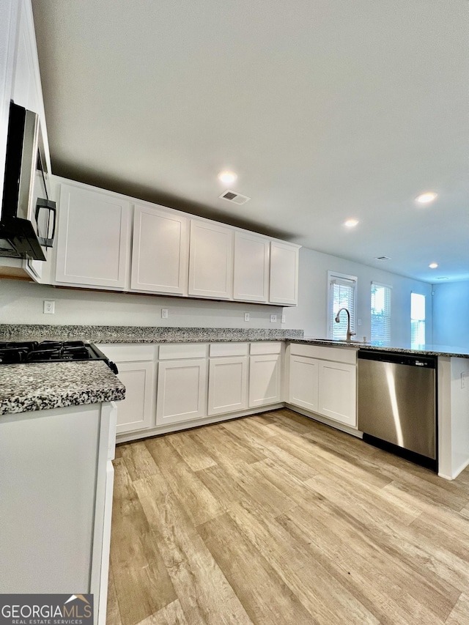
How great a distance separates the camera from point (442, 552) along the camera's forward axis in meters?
1.33

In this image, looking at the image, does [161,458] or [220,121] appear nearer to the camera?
[220,121]

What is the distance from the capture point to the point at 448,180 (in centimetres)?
233

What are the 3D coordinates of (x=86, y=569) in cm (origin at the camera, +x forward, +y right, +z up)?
(74, -42, -73)

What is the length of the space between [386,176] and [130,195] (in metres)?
2.49

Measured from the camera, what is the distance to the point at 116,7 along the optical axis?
1144 mm

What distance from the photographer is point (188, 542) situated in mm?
1338

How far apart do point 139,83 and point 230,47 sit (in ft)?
1.82

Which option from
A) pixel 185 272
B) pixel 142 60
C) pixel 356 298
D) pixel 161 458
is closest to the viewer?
pixel 142 60

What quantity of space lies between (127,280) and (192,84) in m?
1.61

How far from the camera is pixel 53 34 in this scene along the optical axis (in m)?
1.25

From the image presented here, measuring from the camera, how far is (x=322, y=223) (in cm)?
337

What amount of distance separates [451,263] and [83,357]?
20.3ft

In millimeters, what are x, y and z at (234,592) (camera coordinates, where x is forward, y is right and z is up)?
(1092, 2, -1162)

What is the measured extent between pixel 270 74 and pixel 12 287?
250 centimetres

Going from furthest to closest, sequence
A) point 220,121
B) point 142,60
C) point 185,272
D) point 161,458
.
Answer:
point 185,272 → point 161,458 → point 220,121 → point 142,60

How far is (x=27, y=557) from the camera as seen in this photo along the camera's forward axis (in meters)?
0.66

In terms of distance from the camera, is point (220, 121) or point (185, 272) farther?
point (185, 272)

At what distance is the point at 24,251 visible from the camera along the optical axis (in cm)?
139

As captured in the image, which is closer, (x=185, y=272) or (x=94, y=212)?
(x=94, y=212)

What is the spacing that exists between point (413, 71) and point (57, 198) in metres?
2.56

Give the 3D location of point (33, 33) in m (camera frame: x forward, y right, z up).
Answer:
(1.11, -0.85, 1.18)

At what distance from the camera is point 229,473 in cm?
195
